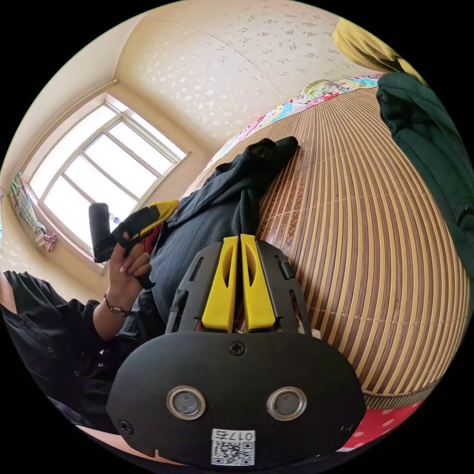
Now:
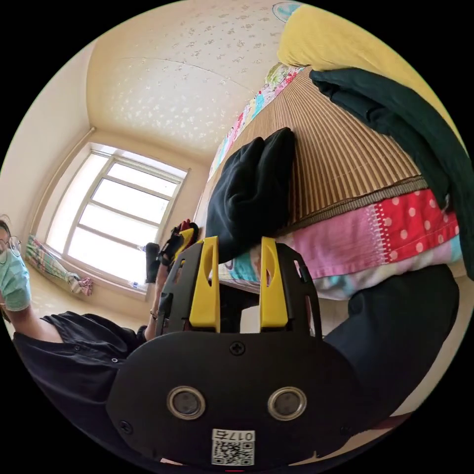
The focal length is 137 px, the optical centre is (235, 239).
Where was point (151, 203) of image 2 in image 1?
[139, 175]
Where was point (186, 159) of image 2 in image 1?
[191, 141]
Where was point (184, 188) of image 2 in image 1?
[177, 170]
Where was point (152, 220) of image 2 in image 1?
[134, 192]
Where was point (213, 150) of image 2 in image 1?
[220, 142]
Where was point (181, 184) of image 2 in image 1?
[176, 165]
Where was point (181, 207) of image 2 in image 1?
[167, 188]
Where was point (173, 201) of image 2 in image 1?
[162, 179]
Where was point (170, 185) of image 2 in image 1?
[165, 162]
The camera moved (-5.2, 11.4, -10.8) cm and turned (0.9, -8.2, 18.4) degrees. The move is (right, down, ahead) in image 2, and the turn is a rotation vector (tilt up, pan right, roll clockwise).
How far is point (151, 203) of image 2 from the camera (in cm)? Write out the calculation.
In image 1: (139, 175)
Lens distortion: too large to triangulate
Estimated depth ~ 206.6 cm
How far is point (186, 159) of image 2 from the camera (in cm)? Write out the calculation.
In image 1: (191, 141)
Lens distortion: too large to triangulate
Estimated depth ~ 217.5 cm
